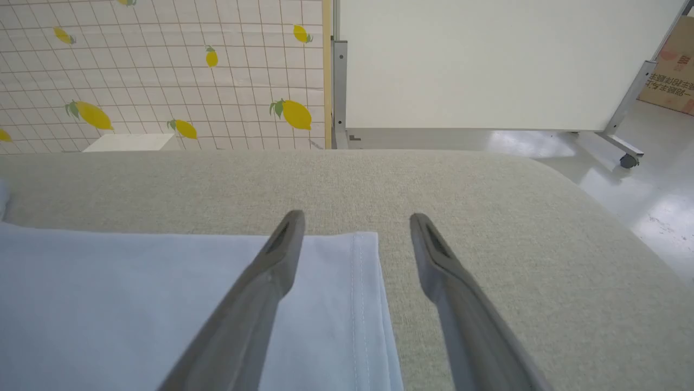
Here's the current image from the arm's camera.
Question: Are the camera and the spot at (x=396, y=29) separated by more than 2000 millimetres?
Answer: No

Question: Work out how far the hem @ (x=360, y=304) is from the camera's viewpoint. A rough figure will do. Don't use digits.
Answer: One hundred sixty-five millimetres

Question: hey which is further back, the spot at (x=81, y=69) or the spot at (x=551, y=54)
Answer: The spot at (x=551, y=54)

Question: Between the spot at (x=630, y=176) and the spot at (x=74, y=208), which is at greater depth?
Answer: The spot at (x=630, y=176)

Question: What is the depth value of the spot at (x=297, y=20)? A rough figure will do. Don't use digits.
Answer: Six hundred forty-eight millimetres

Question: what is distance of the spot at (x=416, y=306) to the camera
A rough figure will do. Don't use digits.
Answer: One hundred seventy-one millimetres

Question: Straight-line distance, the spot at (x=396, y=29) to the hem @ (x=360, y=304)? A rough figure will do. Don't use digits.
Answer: Eight hundred eighty-five millimetres

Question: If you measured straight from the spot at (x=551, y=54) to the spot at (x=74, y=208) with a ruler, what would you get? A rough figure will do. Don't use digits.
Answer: One thousand two hundred forty-five millimetres

